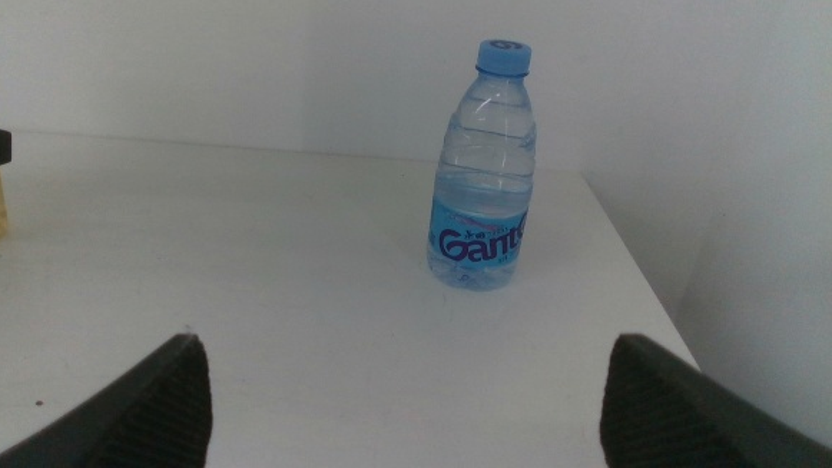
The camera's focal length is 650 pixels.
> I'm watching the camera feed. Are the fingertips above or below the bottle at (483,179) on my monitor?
below
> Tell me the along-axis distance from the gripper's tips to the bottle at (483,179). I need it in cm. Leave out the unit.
29.0
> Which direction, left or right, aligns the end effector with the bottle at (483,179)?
right
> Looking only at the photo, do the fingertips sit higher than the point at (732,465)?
yes
